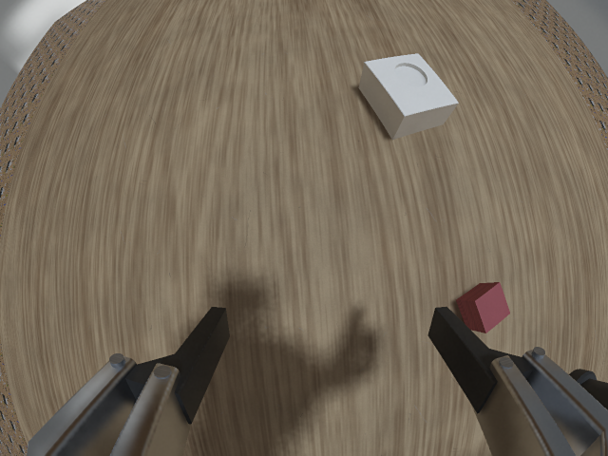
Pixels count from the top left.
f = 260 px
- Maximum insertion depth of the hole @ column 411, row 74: 0.4cm
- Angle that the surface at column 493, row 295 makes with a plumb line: 89 deg
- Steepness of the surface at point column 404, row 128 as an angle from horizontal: 90 deg
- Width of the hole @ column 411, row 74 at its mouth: 2.8cm
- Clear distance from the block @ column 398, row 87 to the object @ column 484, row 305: 13.3cm
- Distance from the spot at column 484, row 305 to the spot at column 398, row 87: 16.6cm
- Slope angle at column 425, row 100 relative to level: 0 deg
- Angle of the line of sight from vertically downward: 13 deg
